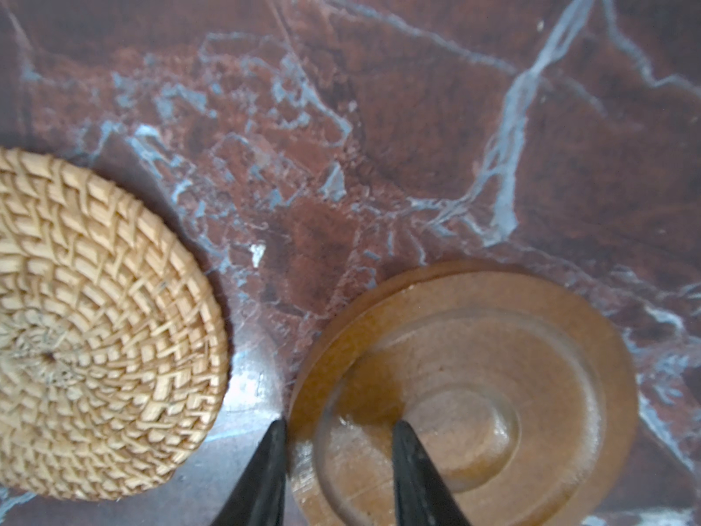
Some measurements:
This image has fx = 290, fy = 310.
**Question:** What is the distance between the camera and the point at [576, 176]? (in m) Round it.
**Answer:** 0.09 m

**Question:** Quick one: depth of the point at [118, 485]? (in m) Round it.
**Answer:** 0.10 m

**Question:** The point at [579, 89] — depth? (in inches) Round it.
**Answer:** 3 in

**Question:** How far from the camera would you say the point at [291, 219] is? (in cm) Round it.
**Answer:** 8 cm

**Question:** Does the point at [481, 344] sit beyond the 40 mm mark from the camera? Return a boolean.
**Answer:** true

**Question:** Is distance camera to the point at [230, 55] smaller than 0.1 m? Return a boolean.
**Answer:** true

